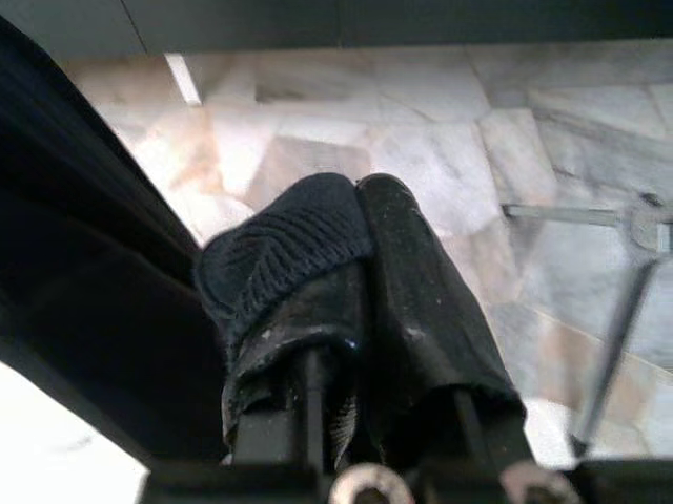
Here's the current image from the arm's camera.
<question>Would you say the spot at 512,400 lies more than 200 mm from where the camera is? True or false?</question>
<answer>False.</answer>
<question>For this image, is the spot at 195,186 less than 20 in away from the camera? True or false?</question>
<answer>False.</answer>
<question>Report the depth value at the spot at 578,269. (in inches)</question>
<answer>About 33 in.</answer>
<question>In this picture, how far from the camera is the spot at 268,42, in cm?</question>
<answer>About 85 cm.</answer>
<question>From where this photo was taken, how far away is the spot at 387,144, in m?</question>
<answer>About 1.00 m.</answer>
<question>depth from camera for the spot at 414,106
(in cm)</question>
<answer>About 105 cm.</answer>
